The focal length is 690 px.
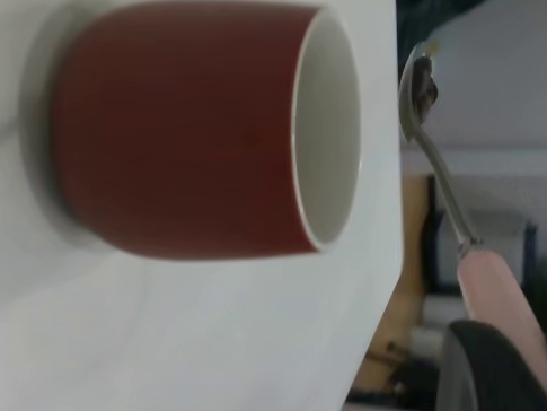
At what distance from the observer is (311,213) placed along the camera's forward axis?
25.1 cm

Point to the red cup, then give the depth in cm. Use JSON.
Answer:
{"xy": [202, 128], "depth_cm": 20.4}

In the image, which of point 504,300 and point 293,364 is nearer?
point 504,300

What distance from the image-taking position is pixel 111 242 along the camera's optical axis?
24.7cm

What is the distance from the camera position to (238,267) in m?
0.388

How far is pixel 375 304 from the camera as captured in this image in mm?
709

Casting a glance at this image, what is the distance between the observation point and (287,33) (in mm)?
208

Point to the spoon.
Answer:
[449,195]

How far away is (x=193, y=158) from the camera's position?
8.13 inches

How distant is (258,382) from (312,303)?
107 millimetres

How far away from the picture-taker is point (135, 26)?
0.748 feet

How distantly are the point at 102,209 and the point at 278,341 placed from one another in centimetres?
24.3

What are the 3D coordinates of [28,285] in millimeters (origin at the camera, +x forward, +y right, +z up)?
(233, -83, -27)

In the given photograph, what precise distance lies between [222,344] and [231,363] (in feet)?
0.057

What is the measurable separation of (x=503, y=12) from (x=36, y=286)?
4.665 feet

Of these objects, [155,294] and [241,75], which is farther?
[155,294]

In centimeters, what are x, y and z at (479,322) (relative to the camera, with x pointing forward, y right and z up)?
(12.8, 3.8, -2.1)

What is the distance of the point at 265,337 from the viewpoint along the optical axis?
0.431 m

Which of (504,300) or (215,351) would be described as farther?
(215,351)
